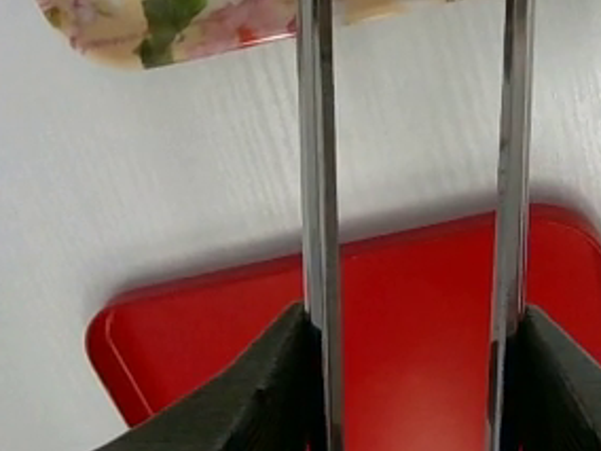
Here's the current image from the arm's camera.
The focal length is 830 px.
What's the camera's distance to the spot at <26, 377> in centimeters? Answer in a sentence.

From the lens, the spot at <26, 377> is about 33.9 cm away.

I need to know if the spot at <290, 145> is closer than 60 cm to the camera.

yes

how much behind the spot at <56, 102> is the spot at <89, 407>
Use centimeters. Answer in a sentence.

Taking the spot at <56, 102> as the reference, the spot at <89, 407> is farther away by 6.4 cm.

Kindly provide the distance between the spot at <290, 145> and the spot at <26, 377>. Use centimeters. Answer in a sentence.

A straight line from the spot at <290, 145> to the spot at <26, 377> would be 15.4 cm long.

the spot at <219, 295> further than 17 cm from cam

yes

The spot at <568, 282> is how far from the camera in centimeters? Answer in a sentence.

The distance between the lens and the spot at <568, 282> is 25.5 cm.

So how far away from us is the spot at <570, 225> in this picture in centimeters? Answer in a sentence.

The z-distance from the camera to the spot at <570, 225> is 24.1 cm.

